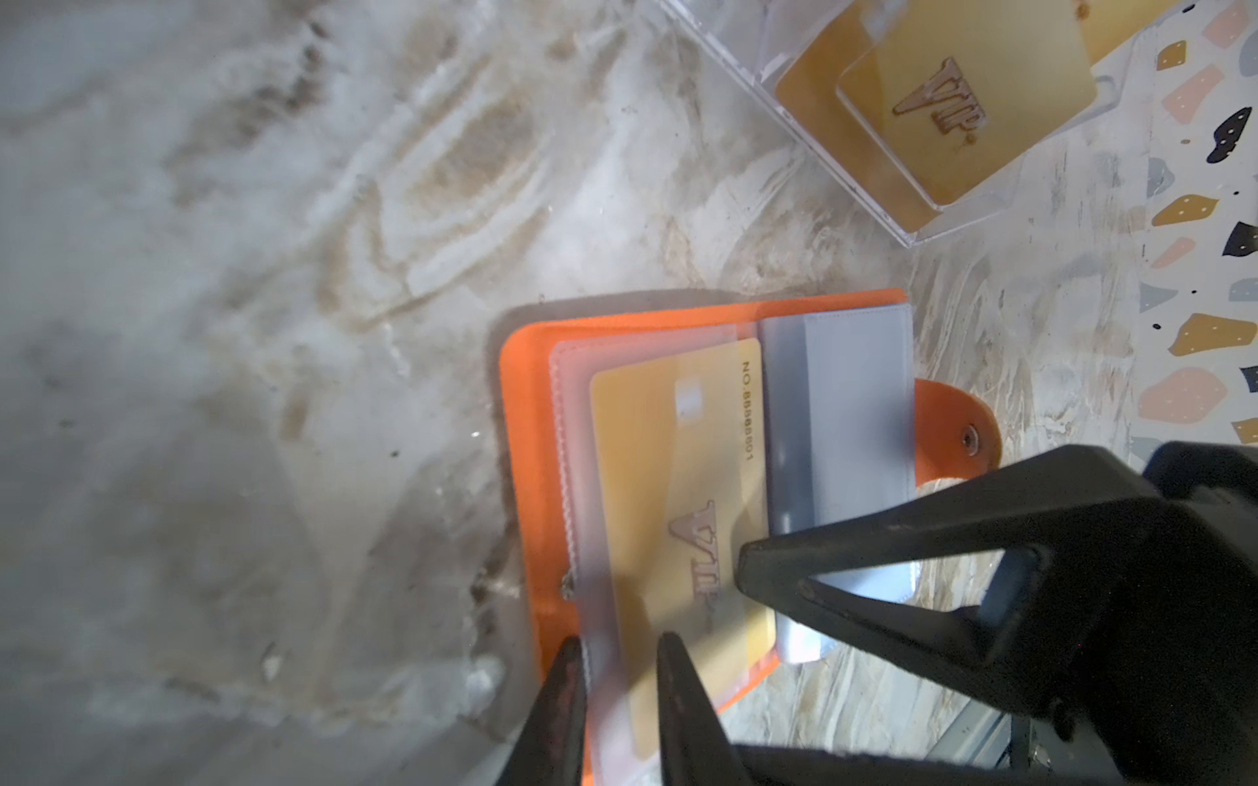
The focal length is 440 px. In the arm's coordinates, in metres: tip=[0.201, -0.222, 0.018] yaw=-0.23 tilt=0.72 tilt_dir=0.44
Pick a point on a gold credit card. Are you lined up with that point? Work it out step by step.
Gold credit card: pixel (679, 476)
Spot straight below the gripper: (613, 665)
Gap right in the picture: about 0.017 m
Gap up in the picture: about 0.037 m
Picture right, in the arm's axes = (cos(yaw), sin(yaw)) = (cos(-0.23), sin(-0.23)) = (0.974, -0.228)
Picture up, in the arm's axes = (-sin(yaw), cos(yaw)) = (0.228, 0.974)
Move = gap right * picture right + gap up * picture up = 0.017 * (0.974, -0.228) + 0.037 * (0.228, 0.974) = (0.025, 0.032) m
Target = tip + move = (0.201, -0.222) + (0.025, 0.032) = (0.226, -0.190) m
Distance to move = sqrt(0.025^2 + 0.032^2) = 0.041 m
Lined up (within 0.02 m)? 0.041 >= 0.02, so no
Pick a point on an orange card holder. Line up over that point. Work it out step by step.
Orange card holder: pixel (538, 476)
Spot straight below the gripper: (613, 665)
Gap right in the picture: about -0.015 m
Gap up in the picture: about 0.040 m
Picture right, in the arm's axes = (cos(yaw), sin(yaw)) = (cos(-0.23), sin(-0.23)) = (0.974, -0.228)
Picture up, in the arm's axes = (-sin(yaw), cos(yaw)) = (0.228, 0.974)
Move = gap right * picture right + gap up * picture up = -0.015 * (0.974, -0.228) + 0.040 * (0.228, 0.974) = (-0.005, 0.042) m
Target = tip + move = (0.201, -0.222) + (-0.005, 0.042) = (0.196, -0.180) m
Distance to move = sqrt((-0.005)^2 + 0.042^2) = 0.042 m
Lined up to begin with (within 0.02 m)? 0.042 >= 0.02, so no
